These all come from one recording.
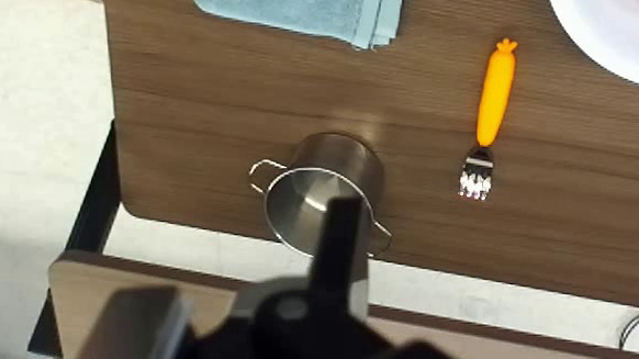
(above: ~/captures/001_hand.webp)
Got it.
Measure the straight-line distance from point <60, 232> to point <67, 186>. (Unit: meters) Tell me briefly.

approx 0.135 meters

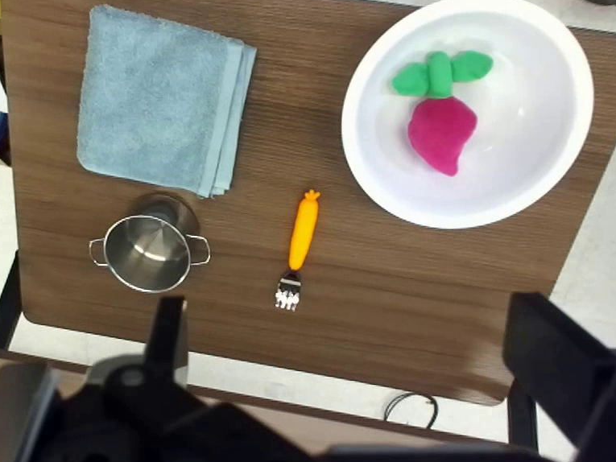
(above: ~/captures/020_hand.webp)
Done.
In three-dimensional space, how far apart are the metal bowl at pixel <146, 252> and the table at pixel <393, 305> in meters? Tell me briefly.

0.297 meters

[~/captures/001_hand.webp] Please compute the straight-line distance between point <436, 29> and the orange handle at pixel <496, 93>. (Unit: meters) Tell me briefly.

0.072 meters

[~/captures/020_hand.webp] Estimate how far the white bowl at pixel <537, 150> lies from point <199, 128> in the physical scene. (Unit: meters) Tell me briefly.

Roughly 0.321 meters.

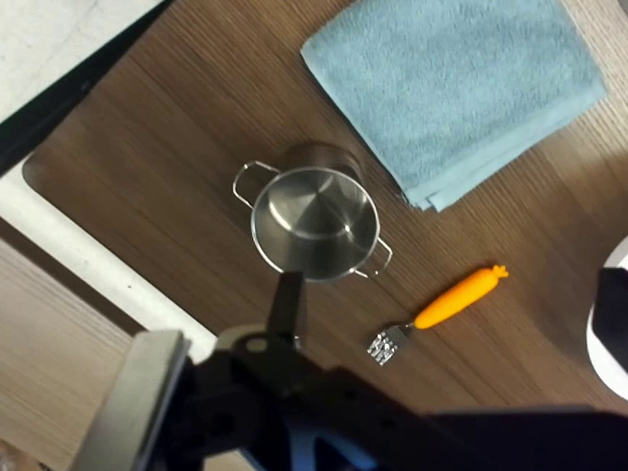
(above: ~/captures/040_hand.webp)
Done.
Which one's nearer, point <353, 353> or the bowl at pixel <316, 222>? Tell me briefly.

Should be the bowl at pixel <316, 222>.

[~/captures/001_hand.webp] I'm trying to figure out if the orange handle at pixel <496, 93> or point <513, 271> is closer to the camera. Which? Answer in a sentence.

The orange handle at pixel <496, 93> is in front.

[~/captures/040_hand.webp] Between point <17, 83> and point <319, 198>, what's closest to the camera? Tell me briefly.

Going with point <319, 198>.

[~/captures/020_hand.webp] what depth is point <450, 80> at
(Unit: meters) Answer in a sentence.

The camera is 0.565 meters from point <450, 80>.

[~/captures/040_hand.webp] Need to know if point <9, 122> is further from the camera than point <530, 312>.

No.

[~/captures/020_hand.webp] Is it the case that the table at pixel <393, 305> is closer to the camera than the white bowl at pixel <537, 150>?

No.

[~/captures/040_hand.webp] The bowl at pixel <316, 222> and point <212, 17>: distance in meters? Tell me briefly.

roughly 0.175 meters

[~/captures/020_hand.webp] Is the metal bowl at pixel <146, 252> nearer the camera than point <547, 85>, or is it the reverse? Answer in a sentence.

Point <547, 85> sits closer.

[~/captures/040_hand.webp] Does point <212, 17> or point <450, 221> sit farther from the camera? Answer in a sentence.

Point <450, 221> is further away.

